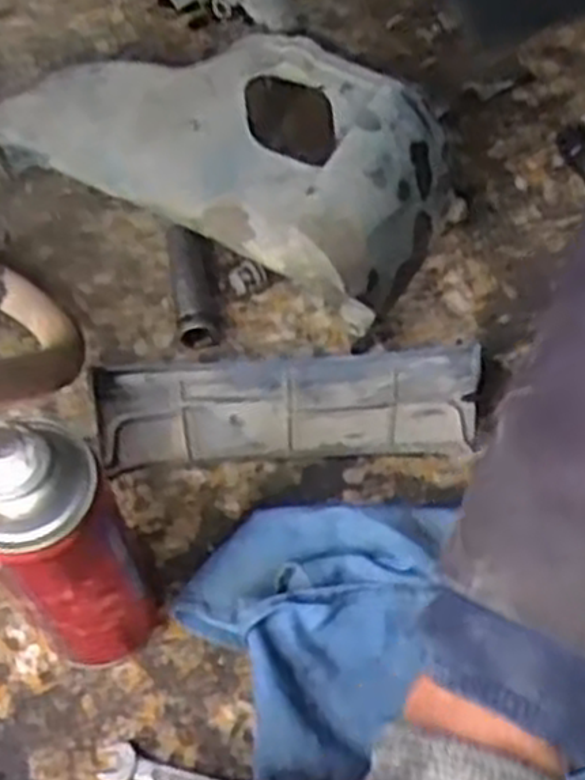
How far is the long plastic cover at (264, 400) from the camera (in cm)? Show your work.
Edge pixels: (95, 415), (479, 395)
True span ≈ 20.8 cm
Span in the image = √((479 − 95)² + (415 − 395)²) = 385 px
Focal length ≈ 1060 px
Distance from the camera = focal length × true span / span in the image = 1060 × 20.8 / 385 = 57.3 cm
